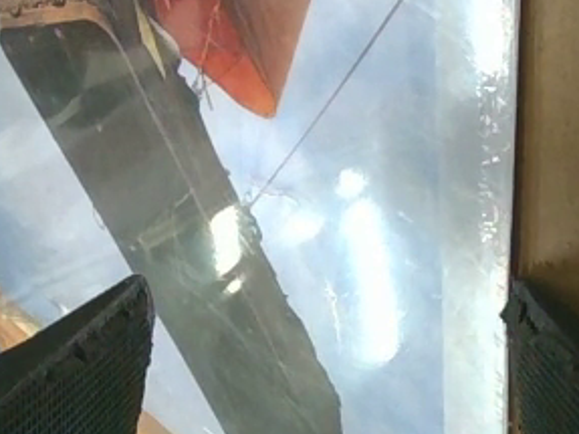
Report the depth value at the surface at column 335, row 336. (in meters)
~0.199 meters
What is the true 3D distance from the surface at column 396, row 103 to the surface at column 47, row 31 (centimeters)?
~13.0 centimeters
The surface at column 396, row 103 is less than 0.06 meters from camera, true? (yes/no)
no
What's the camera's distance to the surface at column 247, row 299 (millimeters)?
~227 millimeters
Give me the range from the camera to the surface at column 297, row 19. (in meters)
~0.156 meters
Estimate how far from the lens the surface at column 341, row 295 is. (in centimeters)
~18.9 centimeters
